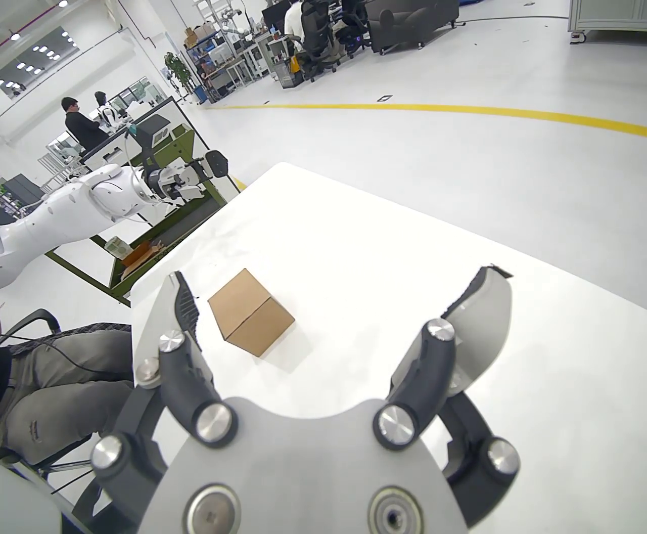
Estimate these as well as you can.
1. How far away does the cardboard at <250, 319> sit from the point where this was shot? A rough figure will do.
Looks like 33 cm.
2. With the gripper opened to 6 cm, will the cardboard at <250, 319> fit between the fingers? Answer yes or no.
no
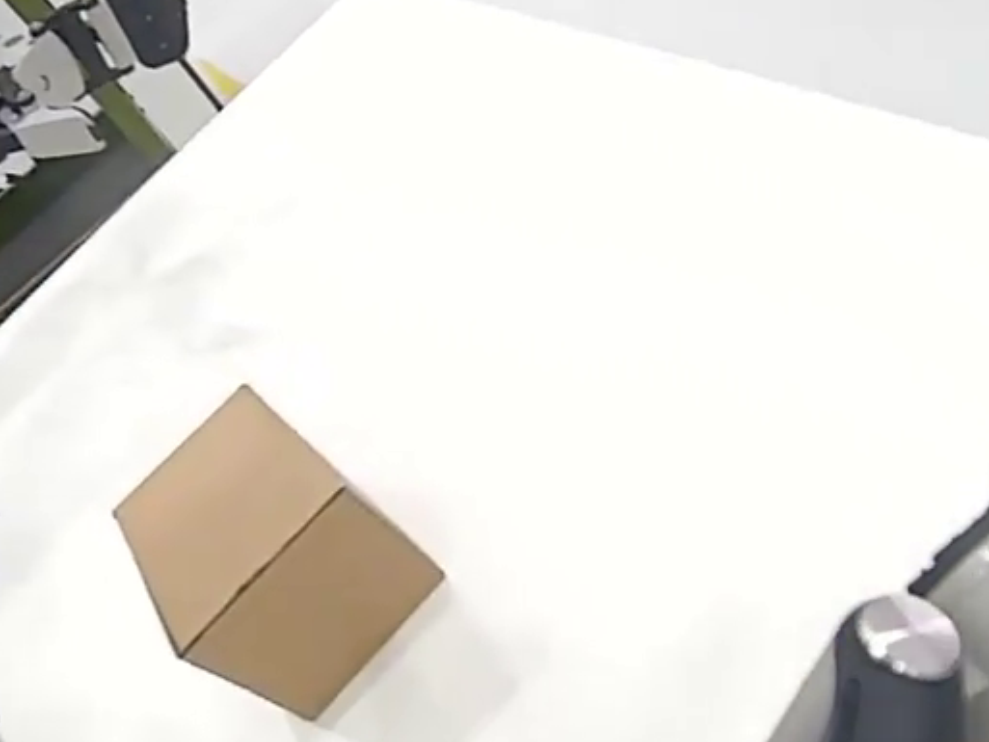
3. How far away does the cardboard at <276, 579> sit from the point where this was shot? A rough figure will do.
Looks like 33 cm.
